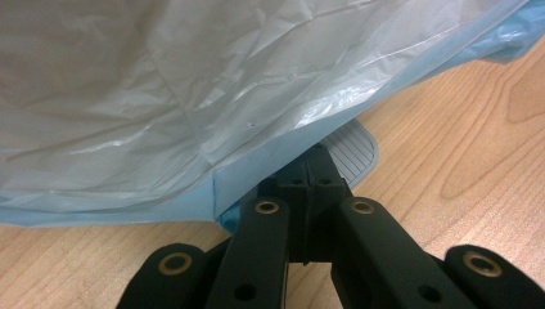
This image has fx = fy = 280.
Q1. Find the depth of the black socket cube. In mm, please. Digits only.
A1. not in view

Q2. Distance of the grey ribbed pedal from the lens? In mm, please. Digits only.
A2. 126

